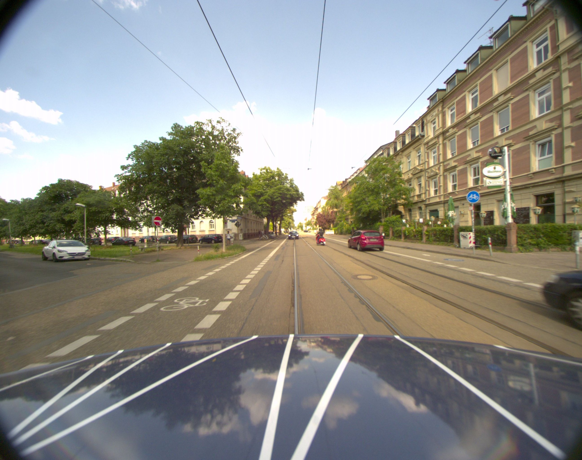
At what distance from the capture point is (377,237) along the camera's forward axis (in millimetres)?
12379

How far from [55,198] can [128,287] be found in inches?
1237

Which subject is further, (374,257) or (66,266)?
(66,266)

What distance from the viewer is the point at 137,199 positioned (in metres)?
20.3

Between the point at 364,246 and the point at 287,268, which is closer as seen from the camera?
the point at 287,268

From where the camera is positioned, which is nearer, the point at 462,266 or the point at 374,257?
the point at 462,266

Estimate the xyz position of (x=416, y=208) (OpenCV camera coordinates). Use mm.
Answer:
(17335, -3332, 28388)

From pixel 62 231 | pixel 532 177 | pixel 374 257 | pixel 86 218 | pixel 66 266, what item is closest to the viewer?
pixel 374 257

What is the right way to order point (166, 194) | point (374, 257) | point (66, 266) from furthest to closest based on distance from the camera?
point (166, 194) → point (66, 266) → point (374, 257)

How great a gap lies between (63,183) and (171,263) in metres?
26.2

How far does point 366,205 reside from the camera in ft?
88.6

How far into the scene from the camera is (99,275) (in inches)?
357

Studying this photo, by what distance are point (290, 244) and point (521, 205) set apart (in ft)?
64.2

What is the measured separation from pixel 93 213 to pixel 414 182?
128ft

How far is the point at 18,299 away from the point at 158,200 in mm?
13873

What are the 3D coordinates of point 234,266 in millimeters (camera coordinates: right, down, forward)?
(-2818, 1676, 9900)

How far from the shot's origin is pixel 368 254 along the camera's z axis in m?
12.1

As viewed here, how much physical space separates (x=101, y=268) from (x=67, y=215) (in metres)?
23.0

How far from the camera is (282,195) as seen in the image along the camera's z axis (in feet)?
103

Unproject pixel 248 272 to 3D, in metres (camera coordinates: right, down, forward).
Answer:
(-1.79, 1.64, 8.46)

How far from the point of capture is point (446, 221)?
73.4 ft

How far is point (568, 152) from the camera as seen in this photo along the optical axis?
12.5 meters

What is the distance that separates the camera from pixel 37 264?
13.4 m
